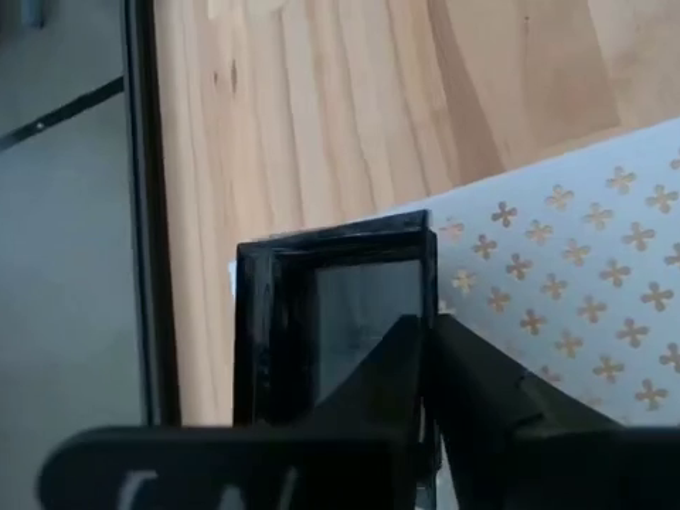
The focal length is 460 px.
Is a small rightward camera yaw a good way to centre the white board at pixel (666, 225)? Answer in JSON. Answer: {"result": "yes"}
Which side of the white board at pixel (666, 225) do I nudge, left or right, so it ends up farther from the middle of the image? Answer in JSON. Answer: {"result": "left"}
